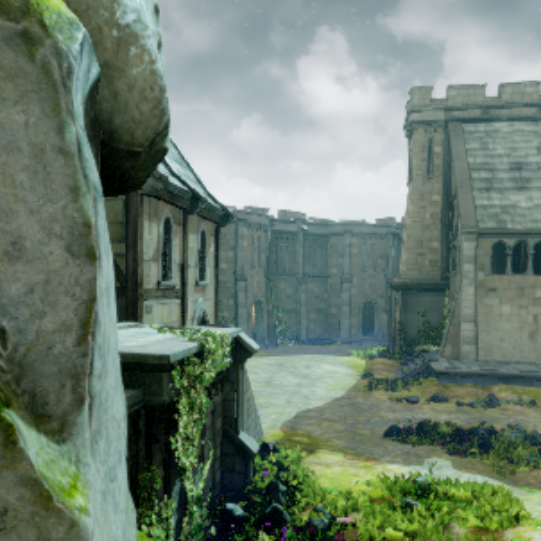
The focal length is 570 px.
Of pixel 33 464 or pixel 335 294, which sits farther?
pixel 335 294

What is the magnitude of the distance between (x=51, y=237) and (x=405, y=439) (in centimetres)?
1655

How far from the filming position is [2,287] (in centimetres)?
278

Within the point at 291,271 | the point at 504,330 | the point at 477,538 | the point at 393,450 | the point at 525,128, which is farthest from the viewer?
the point at 291,271

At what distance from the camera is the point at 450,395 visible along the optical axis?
25009 millimetres

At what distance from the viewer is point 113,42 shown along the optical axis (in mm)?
4360

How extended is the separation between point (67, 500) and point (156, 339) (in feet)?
28.9

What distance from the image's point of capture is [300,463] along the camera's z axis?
15335 mm

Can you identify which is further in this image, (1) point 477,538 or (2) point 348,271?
(2) point 348,271

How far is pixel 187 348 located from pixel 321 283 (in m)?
41.7

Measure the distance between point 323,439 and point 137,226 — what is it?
888 cm

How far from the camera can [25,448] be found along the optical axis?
2.47 meters

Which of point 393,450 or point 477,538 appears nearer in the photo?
point 477,538

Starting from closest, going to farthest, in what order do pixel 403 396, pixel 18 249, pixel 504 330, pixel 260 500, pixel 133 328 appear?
pixel 18 249
pixel 260 500
pixel 133 328
pixel 403 396
pixel 504 330

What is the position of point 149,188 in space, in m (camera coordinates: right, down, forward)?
(-3.07, -2.01, 14.38)

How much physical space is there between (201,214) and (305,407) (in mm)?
8730

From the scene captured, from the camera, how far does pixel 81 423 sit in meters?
3.02

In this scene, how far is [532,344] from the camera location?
95.1 feet

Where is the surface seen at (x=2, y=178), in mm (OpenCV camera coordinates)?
(-1364, -461, 2870)

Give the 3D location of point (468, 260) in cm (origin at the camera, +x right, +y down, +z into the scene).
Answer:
(992, -41, 2960)

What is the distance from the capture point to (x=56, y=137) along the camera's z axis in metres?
3.12

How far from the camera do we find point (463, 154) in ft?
110

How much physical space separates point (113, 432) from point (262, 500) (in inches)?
342
